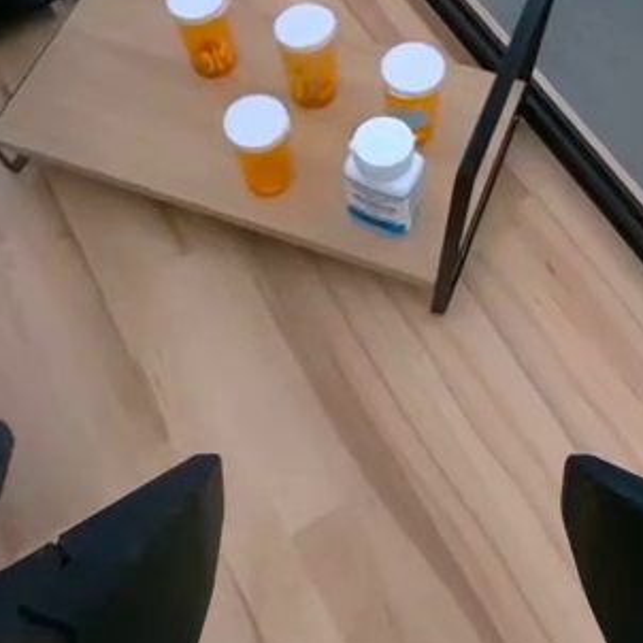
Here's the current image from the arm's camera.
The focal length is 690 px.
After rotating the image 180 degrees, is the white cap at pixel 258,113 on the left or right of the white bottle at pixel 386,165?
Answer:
Right
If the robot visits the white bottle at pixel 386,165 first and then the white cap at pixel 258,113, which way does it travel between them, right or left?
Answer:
Left
